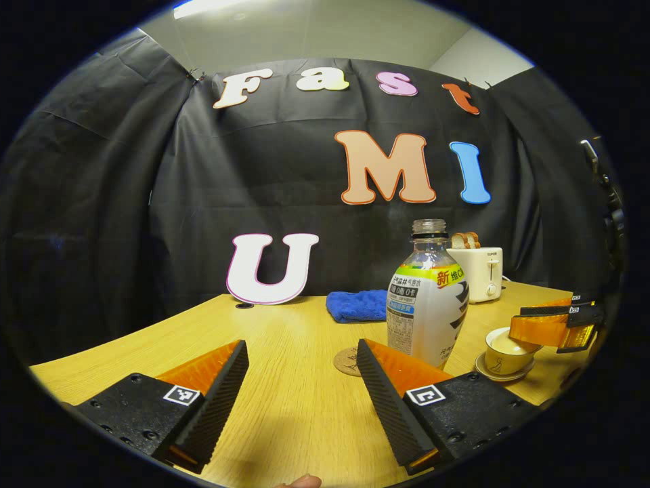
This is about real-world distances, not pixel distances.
- straight-line distance the point at (352, 307) to the point at (341, 388): 304 mm
- estimated depth of the point at (177, 234): 631 mm
- nearest to cam (the point at (352, 307)|the point at (437, 185)): the point at (352, 307)
- front-most of the point at (258, 303), the point at (341, 388): the point at (341, 388)
